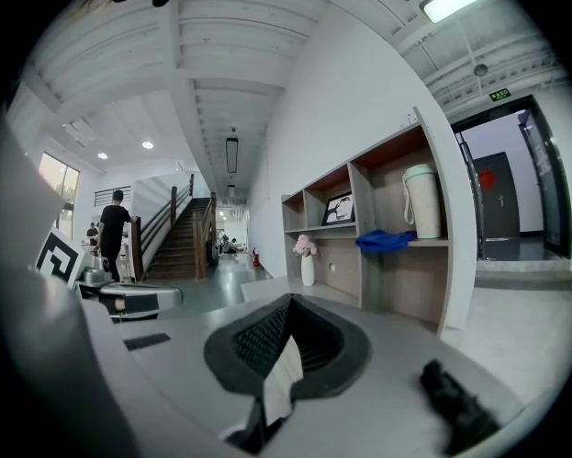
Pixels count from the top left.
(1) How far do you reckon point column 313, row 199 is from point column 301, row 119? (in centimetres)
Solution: 77.9
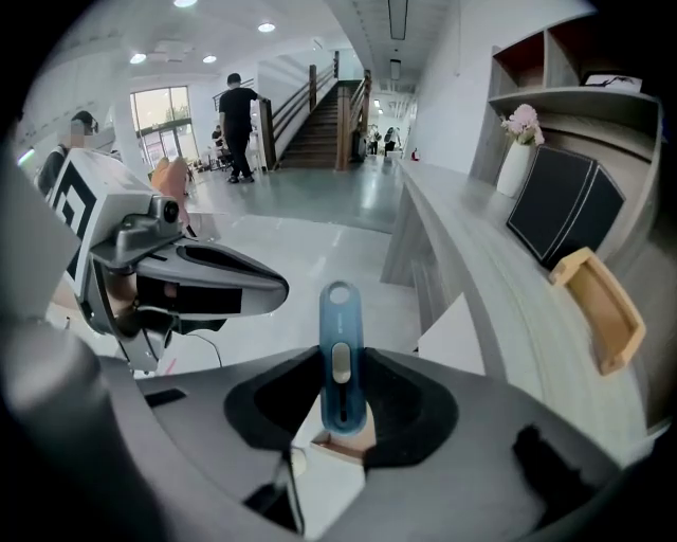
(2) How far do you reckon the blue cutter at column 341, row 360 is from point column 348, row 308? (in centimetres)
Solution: 3.5
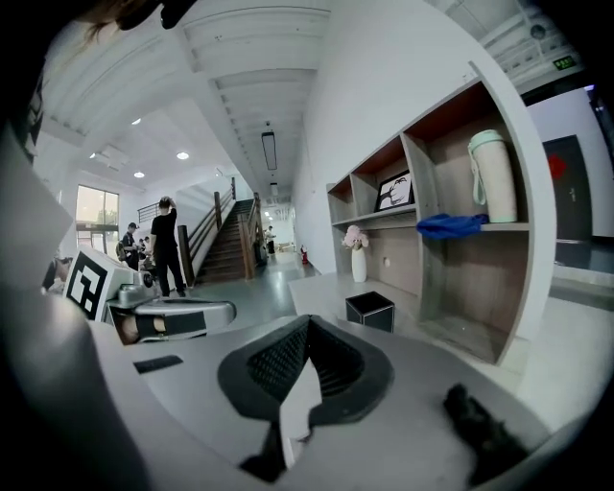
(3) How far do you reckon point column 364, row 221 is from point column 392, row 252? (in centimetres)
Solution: 23.6
